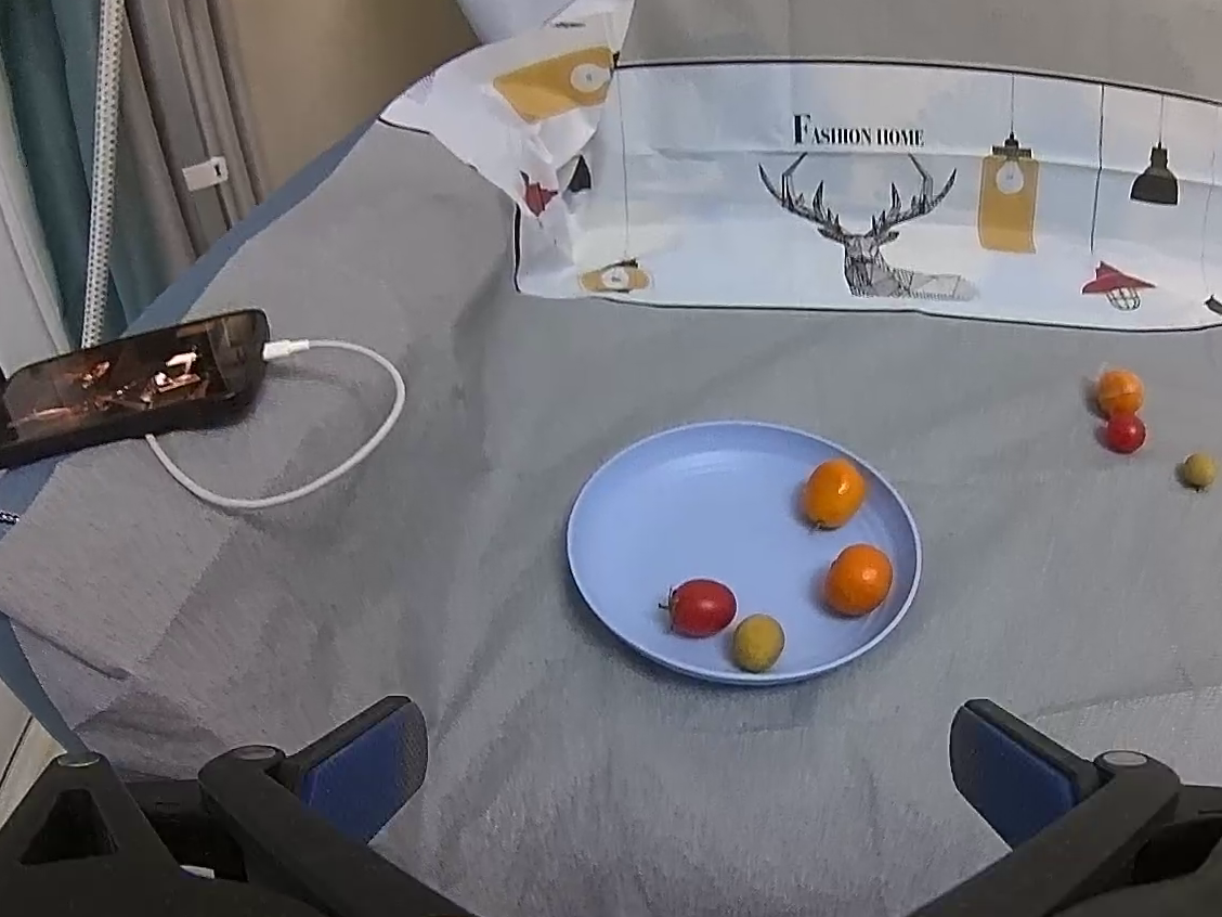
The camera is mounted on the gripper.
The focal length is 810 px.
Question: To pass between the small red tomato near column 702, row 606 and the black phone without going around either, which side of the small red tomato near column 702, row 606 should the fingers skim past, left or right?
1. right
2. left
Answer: 2. left

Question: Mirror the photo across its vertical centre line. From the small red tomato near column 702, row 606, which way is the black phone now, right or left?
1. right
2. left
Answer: 1. right

